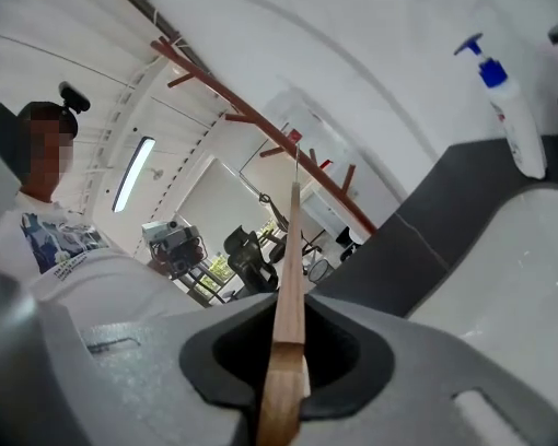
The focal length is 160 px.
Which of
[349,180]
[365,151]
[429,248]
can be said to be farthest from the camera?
[365,151]

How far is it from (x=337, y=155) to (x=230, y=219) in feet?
10.422

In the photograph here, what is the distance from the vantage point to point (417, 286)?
0.521 ft

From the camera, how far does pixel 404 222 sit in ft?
0.820

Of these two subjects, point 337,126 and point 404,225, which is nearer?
point 404,225

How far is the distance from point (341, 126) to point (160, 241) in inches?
30.54

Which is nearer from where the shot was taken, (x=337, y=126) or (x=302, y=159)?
(x=302, y=159)

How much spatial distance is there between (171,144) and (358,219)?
3176 millimetres

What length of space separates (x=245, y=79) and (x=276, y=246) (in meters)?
2.015

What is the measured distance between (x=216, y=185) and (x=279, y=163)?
5.194 feet

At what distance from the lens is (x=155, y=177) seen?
2181 mm

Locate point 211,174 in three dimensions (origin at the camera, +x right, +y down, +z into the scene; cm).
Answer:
(-147.4, -103.9, 339.7)

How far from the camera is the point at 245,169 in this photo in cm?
283.4

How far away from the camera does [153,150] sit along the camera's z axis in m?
2.167

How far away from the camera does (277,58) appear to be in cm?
49.0

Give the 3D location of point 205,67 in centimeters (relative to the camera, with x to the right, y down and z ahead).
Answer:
(-97.2, -191.8, 149.2)

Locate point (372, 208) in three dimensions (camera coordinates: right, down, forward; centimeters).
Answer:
(46.1, -6.9, 73.9)

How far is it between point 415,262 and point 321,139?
2.290 ft

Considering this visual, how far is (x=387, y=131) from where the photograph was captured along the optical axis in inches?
15.90

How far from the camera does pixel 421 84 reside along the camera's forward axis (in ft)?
0.609

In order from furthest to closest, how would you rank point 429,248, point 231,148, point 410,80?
point 231,148, point 410,80, point 429,248

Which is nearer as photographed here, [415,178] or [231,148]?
[415,178]

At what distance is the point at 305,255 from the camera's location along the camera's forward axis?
2.353 m
